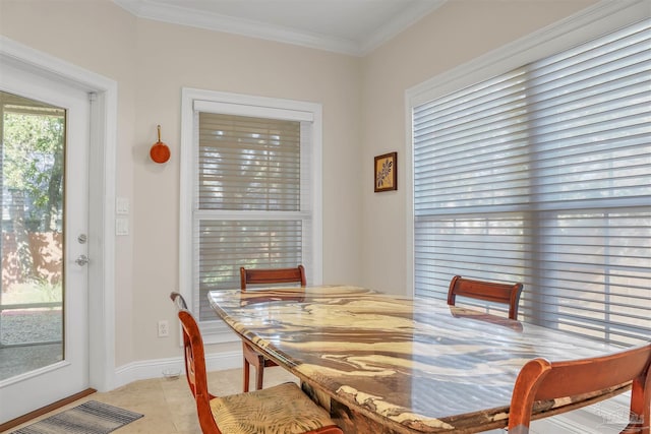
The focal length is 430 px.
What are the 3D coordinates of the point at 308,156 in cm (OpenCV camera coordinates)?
(-15, -54, 379)

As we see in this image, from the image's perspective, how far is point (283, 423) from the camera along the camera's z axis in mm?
1294

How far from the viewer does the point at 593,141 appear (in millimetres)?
2066

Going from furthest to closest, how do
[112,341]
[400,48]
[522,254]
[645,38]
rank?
[400,48]
[112,341]
[522,254]
[645,38]

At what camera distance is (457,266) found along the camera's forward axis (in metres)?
2.90

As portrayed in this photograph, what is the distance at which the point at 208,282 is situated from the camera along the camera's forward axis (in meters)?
3.43

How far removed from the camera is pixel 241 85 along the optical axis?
3.49 metres

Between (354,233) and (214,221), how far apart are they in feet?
4.11

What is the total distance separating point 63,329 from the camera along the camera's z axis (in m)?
2.73

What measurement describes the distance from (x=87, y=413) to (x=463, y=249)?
2.51m

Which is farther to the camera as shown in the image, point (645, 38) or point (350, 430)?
point (645, 38)

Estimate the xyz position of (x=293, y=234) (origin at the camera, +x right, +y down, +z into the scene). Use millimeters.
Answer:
(-279, 151, 3754)

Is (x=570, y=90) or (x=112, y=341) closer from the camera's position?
(x=570, y=90)

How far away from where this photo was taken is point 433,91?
3.07m

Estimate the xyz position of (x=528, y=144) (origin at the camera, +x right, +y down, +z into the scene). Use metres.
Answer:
(1.13, -0.40, 2.40)

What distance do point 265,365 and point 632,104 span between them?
2.10 metres

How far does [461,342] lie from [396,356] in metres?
0.26

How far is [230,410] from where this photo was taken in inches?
54.7

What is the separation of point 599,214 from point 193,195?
268 centimetres

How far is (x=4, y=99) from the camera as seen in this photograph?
238 cm

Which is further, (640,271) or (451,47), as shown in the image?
(451,47)

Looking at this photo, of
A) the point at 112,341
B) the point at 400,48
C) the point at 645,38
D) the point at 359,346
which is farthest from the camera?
the point at 400,48

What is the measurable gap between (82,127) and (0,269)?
1031mm
